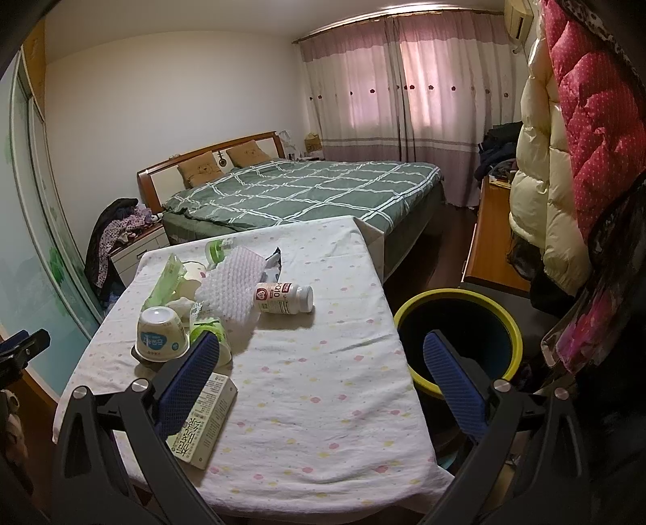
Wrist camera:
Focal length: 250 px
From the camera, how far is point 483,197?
4.1 ft.
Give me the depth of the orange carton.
I don't see an orange carton.
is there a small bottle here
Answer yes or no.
Yes.
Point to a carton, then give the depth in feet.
204,423, 0.6 ft
